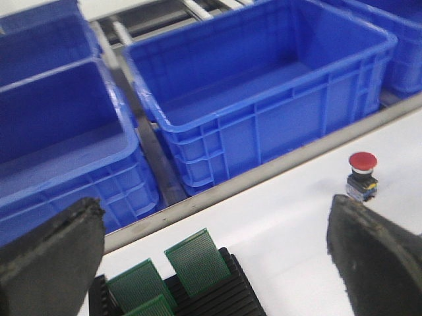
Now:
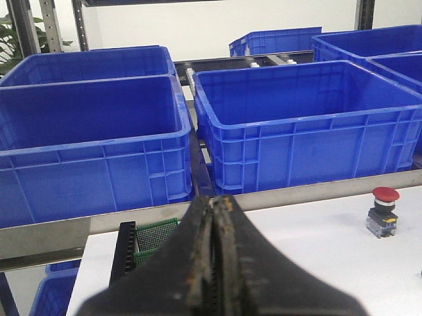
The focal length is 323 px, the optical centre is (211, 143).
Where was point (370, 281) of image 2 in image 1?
hidden
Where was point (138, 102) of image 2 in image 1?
[68, 98]
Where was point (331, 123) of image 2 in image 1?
[293, 91]
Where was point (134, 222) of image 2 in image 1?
[103, 276]
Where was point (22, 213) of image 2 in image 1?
out of view
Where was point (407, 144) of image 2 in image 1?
[373, 87]
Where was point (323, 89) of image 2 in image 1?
[272, 30]
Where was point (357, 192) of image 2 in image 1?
[328, 148]
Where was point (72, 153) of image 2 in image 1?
[4, 210]
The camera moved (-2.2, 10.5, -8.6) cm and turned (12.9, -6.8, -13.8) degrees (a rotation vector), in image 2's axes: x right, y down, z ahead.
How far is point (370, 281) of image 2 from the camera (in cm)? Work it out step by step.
In image 1: hidden, so can't triangulate
Depth ~ 44.7 cm
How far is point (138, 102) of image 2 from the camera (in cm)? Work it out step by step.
In image 1: (68, 98)
Lens distortion: small
Corrected for the turn = (68, 98) rotated by (-12.9, 6.8, 13.8) degrees = (119, 144)
Shift in y = 144 - 102 = 42 px
Pixels from centre = 144 - 143 = 1 px
Depth = (focal length * move down - pixels from centre * move ahead) / shift = (323 * 10.5 - 1 * (-8.6)) / 42 = (3391.5 - (-8.6)) / 42 = 3400.1 / 42 = 81.0 cm
